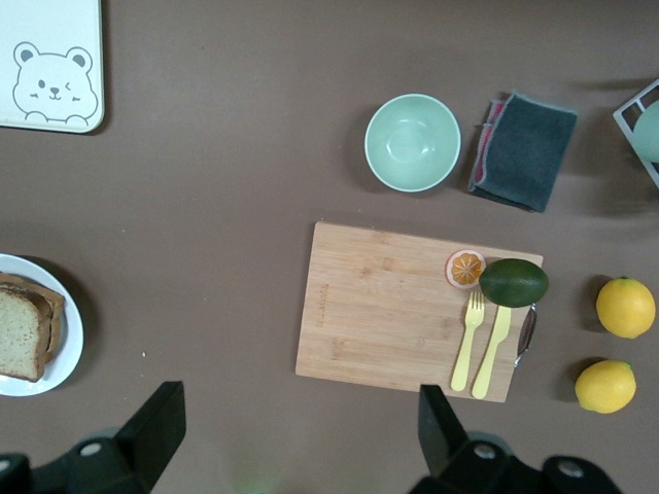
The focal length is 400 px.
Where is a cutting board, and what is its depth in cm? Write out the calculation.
Pixel: (383, 313)
Edge pixels: (407, 390), (429, 239)
Apparent size = sqrt((429 - 407)^2 + (390 - 239)^2) = 153 px
Real size: about 23.5 cm
Distance from the camera = focal length * real size / apparent size = 400 * 23.5 / 153 = 61.4 cm
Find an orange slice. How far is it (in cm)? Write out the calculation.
Pixel: (465, 267)
Edge pixels: (456, 287), (472, 250)
Apparent size = sqrt((472 - 456)^2 + (287 - 250)^2) = 40 px
Real size: about 5.7 cm
Distance from the camera = focal length * real size / apparent size = 400 * 5.7 / 40 = 57.0 cm
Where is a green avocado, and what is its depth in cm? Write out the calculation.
Pixel: (511, 282)
Edge pixels: (513, 258), (513, 307)
Apparent size = 307 - 258 = 49 px
Real size: about 6.3 cm
Distance from the camera = focal length * real size / apparent size = 400 * 6.3 / 49 = 51.4 cm
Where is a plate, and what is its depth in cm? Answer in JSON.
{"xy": [60, 367], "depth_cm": 59.7}
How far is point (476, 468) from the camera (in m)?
0.098
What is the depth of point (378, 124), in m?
0.510
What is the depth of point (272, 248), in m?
0.581
